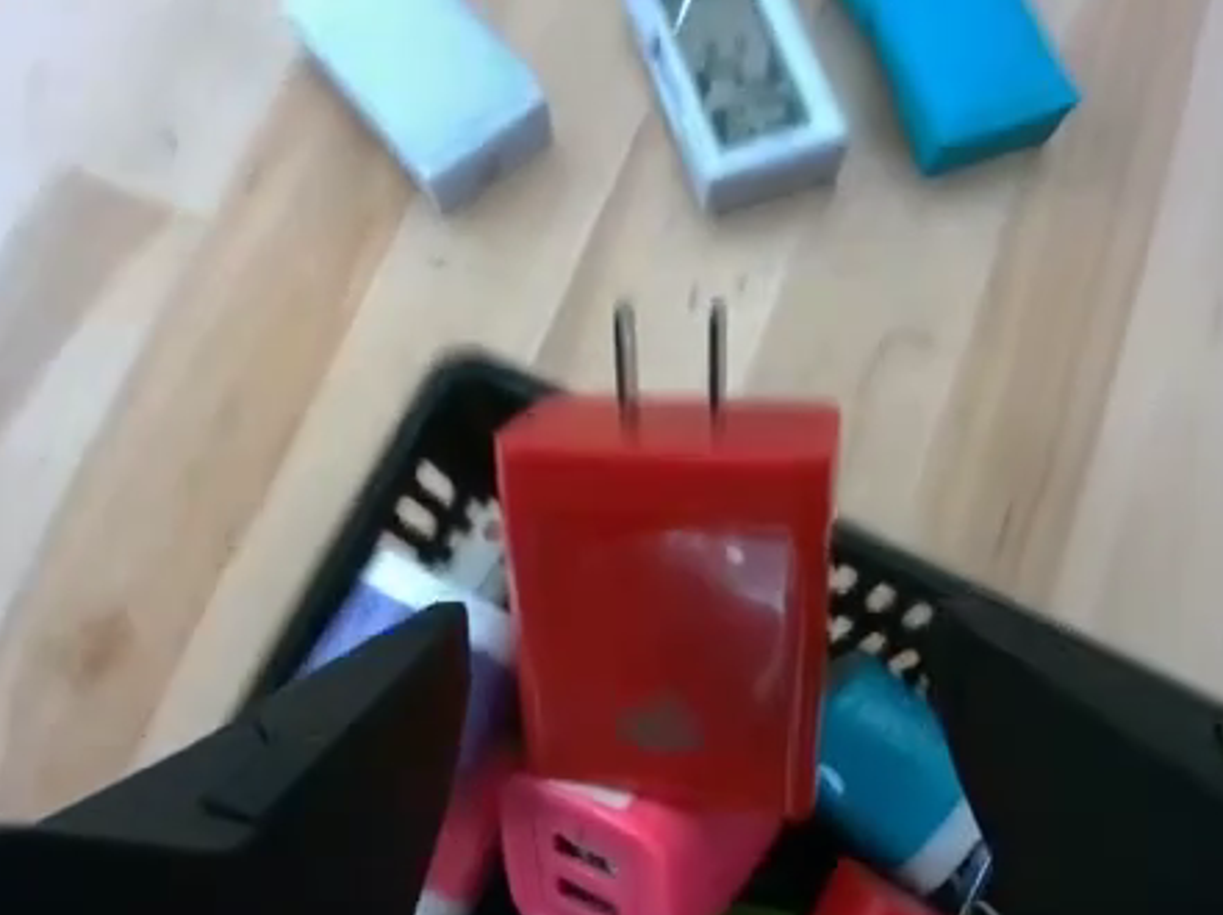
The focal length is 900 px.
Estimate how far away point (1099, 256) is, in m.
0.212
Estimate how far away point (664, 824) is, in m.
0.115
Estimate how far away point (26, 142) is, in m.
0.220
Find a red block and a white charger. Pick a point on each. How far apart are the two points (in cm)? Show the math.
Red block: pixel (650, 722), depth ≈ 11.2 cm
White charger: pixel (755, 117), depth ≈ 20.6 cm
Offset across the image ≈ 11.6 cm
Depth offset = 20.6 - 11.2 = 9.4 cm
Straight-line distance = sqrt(offset across the image^2 + depth offset^2) = sqrt(11.6^2 + 9.4^2) = 14.9 cm
